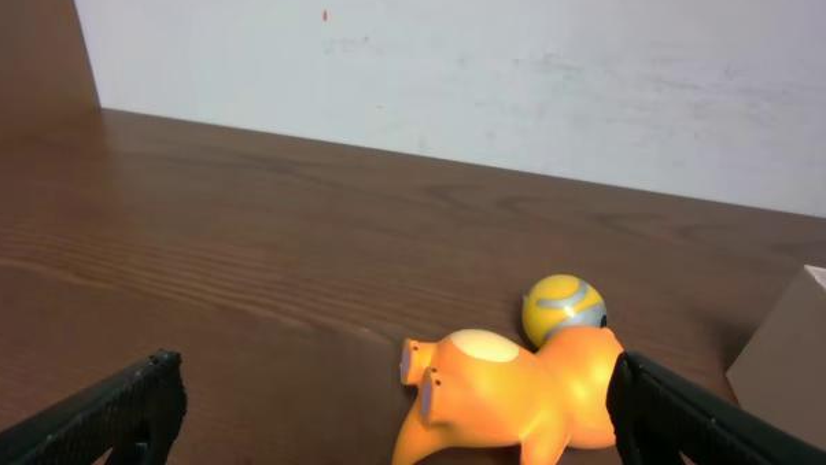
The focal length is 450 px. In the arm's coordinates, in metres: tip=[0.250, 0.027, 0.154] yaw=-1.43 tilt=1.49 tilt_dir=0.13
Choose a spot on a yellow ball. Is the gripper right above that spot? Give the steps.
Yellow ball: pixel (565, 305)
Spot straight below the gripper: below the image
Error right in the image ≈ 0.131 m
Error up in the image ≈ 0.163 m
Image right, in the arm's axes = (cos(yaw), sin(yaw)) = (cos(-1.43), sin(-1.43)) = (0.140, -0.990)
Image up, in the arm's axes = (-sin(yaw), cos(yaw)) = (0.990, 0.140)
Move = error right × image right + error up × image up = 0.131 × (0.140, -0.990) + 0.163 × (0.990, 0.140) = (0.180, -0.107) m
Target = tip + move = (0.250, 0.027) + (0.180, -0.107) = (0.430, -0.080) m
Distance to move = √(0.180² + (-0.107)²) = 0.209 m
Lined up (within 0.02 m)? 0.209 ≥ 0.02, so no
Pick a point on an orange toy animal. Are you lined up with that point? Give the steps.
Orange toy animal: pixel (504, 397)
Spot straight below the gripper: below the image
Error right in the image ≈ 0.069 m
Error up in the image ≈ 0.079 m
Image right, in the arm's axes = (cos(yaw), sin(yaw)) = (cos(-1.43), sin(-1.43)) = (0.140, -0.990)
Image up, in the arm's axes = (-sin(yaw), cos(yaw)) = (0.990, 0.140)
Move = error right × image right + error up × image up = 0.069 × (0.140, -0.990) + 0.079 × (0.990, 0.140) = (0.088, -0.057) m
Target = tip + move = (0.250, 0.027) + (0.088, -0.057) = (0.338, -0.030) m
Distance to move = √(0.088² + (-0.057)²) = 0.105 m
Lined up (within 0.02 m)? 0.105 ≥ 0.02, so no
